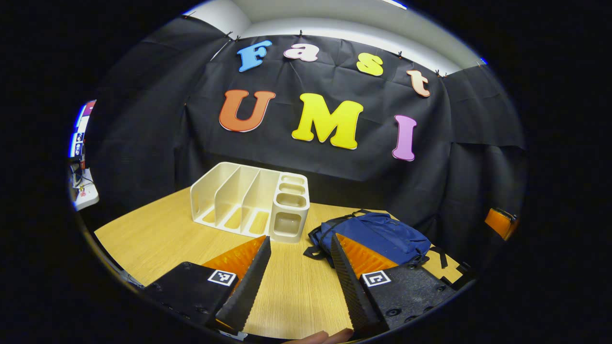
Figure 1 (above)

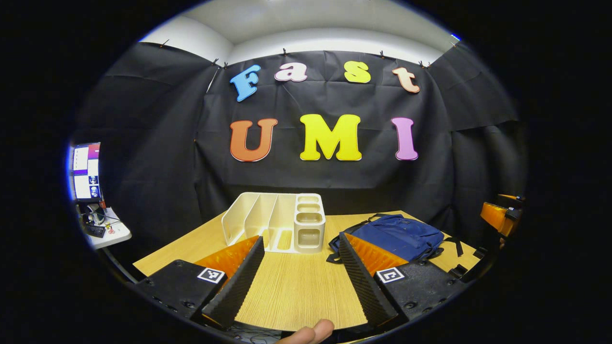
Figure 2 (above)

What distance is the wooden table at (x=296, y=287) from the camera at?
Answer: Approximately 0.271 meters.
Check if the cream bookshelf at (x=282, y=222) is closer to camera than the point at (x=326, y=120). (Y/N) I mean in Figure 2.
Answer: Y.
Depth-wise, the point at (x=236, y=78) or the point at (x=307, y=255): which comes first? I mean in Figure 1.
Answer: The point at (x=307, y=255).
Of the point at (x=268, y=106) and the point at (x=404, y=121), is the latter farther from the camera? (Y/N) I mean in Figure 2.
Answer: N.
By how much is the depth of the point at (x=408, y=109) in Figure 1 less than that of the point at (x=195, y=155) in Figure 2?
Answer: 0.144 meters.
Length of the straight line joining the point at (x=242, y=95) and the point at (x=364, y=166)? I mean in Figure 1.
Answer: Approximately 0.805 meters.
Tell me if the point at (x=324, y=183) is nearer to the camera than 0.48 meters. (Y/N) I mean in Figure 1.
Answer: N.
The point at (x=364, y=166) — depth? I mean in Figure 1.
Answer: Approximately 0.743 meters.
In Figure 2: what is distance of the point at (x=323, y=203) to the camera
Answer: Approximately 0.819 meters.
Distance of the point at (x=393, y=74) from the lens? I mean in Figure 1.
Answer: Approximately 0.651 meters.
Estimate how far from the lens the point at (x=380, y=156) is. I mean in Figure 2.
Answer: Approximately 0.762 meters.
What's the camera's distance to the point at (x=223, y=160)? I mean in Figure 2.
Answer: Approximately 0.834 meters.
